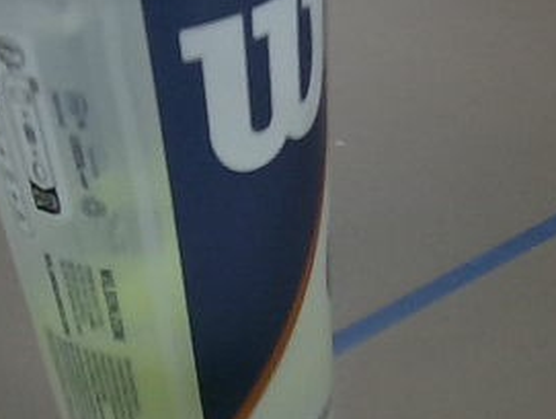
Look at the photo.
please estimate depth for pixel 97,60 Roughly 17 cm.
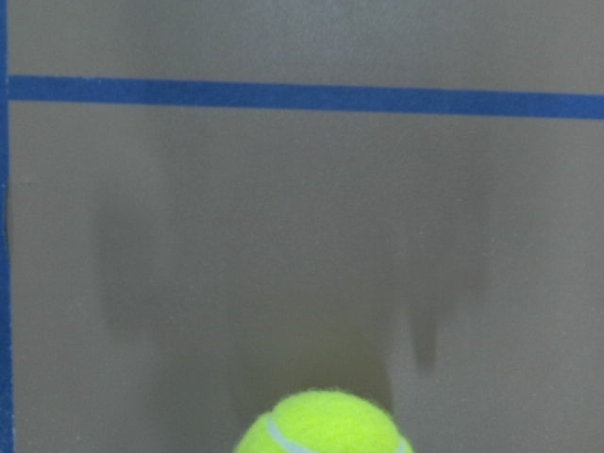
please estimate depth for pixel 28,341 Roughly 17 cm.
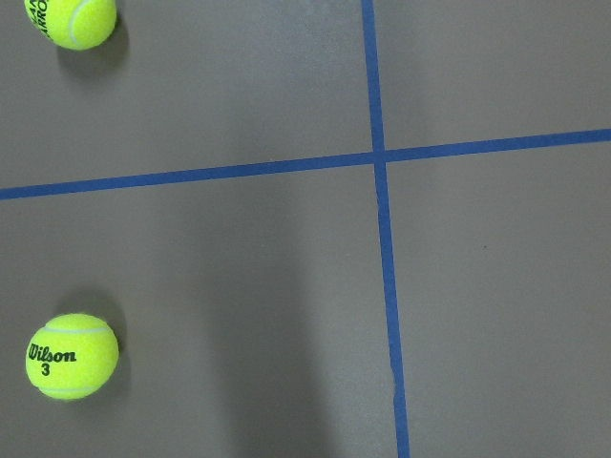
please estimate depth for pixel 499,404 Roughly 37 cm.
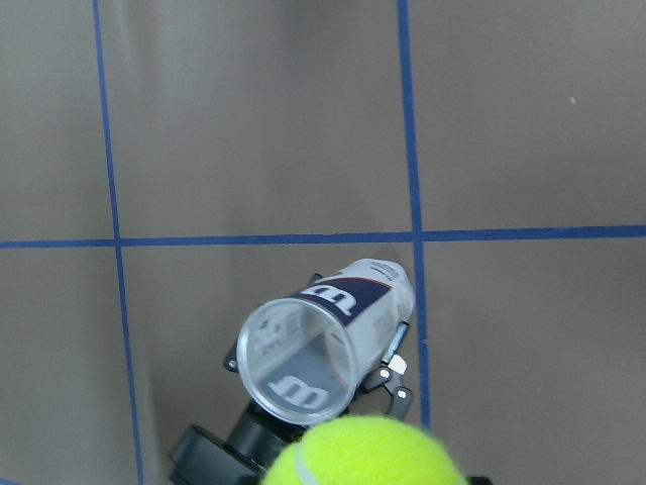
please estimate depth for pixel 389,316 Roughly 34 cm.
